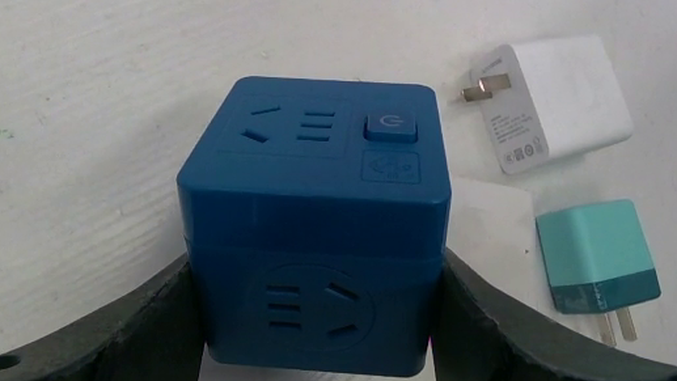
<question>From this photo, how wide is the white charger located at column 549, row 96 in mm? Reply in plain English.</question>
<answer>To grasp the white charger located at column 549, row 96, the gripper must open about 62 mm.</answer>
<question>What's the grasp width for the blue socket cube located at column 313, row 181 in mm? Reply in plain English.</question>
<answer>The true width of the blue socket cube located at column 313, row 181 is 56 mm.</answer>
<question>So how far away from us is the teal plug located at column 596, row 253 in this picture in mm? Reply in plain English.</question>
<answer>Along the camera's viewing axis, the teal plug located at column 596, row 253 is 209 mm out.</answer>
<question>Report the depth value at the white charger located at column 549, row 96. [mm] Reply in plain English.</question>
<answer>The estimated depth of the white charger located at column 549, row 96 from the camera is 213 mm.</answer>
